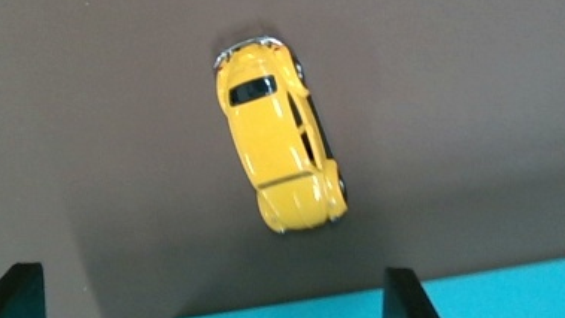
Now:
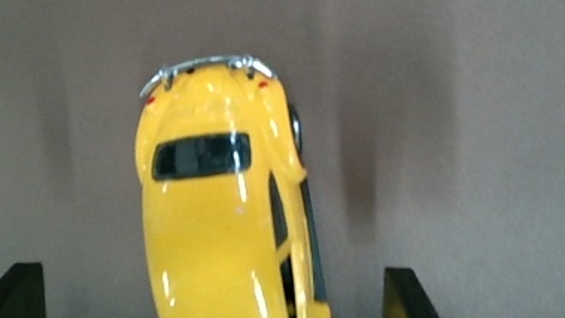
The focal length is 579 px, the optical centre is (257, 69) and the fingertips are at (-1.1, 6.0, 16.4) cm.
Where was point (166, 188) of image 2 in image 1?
[237, 112]
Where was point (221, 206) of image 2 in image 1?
[266, 114]
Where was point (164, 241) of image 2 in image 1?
[242, 137]
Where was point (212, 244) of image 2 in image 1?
[266, 133]
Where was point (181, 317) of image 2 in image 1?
[258, 174]
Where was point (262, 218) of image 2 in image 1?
[287, 115]
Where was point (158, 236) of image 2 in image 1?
[239, 136]
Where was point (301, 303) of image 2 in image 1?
[316, 155]
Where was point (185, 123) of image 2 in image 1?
[240, 76]
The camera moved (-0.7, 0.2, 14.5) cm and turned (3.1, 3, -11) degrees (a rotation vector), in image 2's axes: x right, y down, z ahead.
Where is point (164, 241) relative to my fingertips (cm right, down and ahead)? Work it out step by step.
Match in image 1: (242, 137)
Lens distortion: small
With the camera's turn undone = (242, 137) rotated by (-3.1, -3, 11) degrees = (196, 162)
Shift in y = 162 - 241 = -79 px
Pixels from centre = 162 - 69 = 93 px
Depth = (focal length * move down - pixels from centre * move ahead) / shift = (579 * 0.2 - 93 * 14.5) / (-79) = (115.8 - 1348.5) / (-79) = -1232.7 / (-79) = 15.6 cm
Right of the camera = (x - centre x) * depth / focal length = (164 - 257) * 15.6 / 579 = -2.5 cm
Down from the camera = (y - centre y) * depth / focal length = (241 - 69) * 15.6 / 579 = 4.6 cm
From the fingertips = (right, down, depth) - fingertips = (-2.5, 4.6, 15.6) - (-1.1, 6.0, 16.4) = (-1.4, -1.4, -0.8) cm
Would the fingertips close on that exact spot? maybe
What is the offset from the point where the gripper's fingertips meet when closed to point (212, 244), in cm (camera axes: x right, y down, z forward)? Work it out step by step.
Match in image 1: (266, 133)
Lens distortion: small
With the camera's turn undone = (266, 133) rotated by (-3.1, -3, 11) degrees = (220, 162)
Shift in y = 162 - 244 = -82 px
Pixels from centre = 162 - 69 = 93 px
Depth = (focal length * move down - pixels from centre * move ahead) / shift = (579 * 0.2 - 93 * 14.5) / (-82) = (115.8 - 1348.5) / (-82) = -1232.7 / (-82) = 15.0 cm
Right of the camera = (x - centre x) * depth / focal length = (212 - 257) * 15.0 / 579 = -1.2 cm
Down from the camera = (y - centre y) * depth / focal length = (244 - 69) * 15.0 / 579 = 4.5 cm
From the fingertips = (right, down, depth) - fingertips = (-1.2, 4.5, 15.0) - (-1.1, 6.0, 16.4) = (-0.1, -1.5, -1.4) cm
Would the fingertips close on that exact spot? maybe
